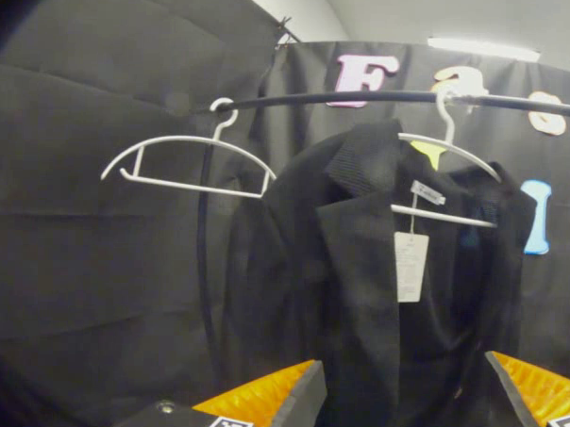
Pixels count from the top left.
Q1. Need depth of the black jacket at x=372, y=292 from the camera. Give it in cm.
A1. 24 centimeters.

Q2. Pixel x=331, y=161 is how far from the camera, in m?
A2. 0.27 meters.

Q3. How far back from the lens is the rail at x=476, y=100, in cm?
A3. 30 centimeters.

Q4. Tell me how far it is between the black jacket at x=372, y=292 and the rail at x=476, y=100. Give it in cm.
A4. 30 centimeters.

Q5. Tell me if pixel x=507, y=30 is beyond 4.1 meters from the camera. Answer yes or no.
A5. No.

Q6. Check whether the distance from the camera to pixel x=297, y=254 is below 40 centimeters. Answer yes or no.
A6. Yes.

